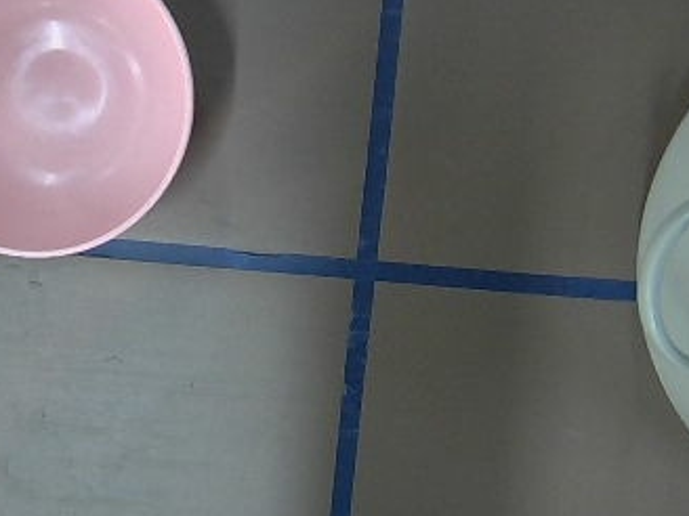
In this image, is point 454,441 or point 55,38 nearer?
point 55,38

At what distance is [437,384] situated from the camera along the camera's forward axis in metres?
0.48

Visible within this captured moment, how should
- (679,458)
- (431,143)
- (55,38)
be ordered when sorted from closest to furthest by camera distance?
(55,38) < (431,143) < (679,458)

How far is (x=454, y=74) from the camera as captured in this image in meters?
0.45

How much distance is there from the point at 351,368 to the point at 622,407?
132 millimetres

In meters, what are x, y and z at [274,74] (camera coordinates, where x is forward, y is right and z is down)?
(0.448, -0.033, -0.085)

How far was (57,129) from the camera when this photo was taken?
437 mm

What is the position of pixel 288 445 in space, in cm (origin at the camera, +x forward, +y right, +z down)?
(47.6, -2.7, 9.2)

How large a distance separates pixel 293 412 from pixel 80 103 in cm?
17.9

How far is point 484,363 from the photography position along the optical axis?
1.561 feet

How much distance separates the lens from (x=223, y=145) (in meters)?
0.45

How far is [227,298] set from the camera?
463 mm

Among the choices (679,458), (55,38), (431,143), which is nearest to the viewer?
(55,38)

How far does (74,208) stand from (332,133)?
12.4 cm

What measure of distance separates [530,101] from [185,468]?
0.791 ft

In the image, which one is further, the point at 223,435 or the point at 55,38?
the point at 223,435

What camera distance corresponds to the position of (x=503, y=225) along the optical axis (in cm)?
46.6

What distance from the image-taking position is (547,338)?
0.48 m

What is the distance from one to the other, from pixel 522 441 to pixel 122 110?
24.8 cm

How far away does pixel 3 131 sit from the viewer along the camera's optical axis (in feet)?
1.42

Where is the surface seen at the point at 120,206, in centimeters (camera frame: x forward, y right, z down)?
(41.8, -9.8, -2.3)

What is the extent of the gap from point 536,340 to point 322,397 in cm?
10.6

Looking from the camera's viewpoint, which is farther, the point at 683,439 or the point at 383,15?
the point at 683,439
